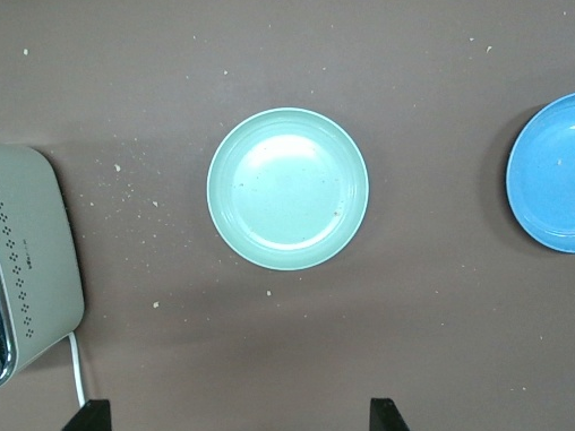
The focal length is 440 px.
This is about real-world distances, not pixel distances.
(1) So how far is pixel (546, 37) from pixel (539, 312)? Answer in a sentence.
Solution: Taking depth into account, pixel (546, 37) and pixel (539, 312) are 13.6 in apart.
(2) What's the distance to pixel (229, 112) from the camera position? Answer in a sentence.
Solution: The z-distance from the camera to pixel (229, 112) is 21.7 in.
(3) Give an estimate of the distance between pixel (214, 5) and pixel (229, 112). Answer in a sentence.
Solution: Pixel (229, 112) lies at a distance from pixel (214, 5) of about 5.0 in.
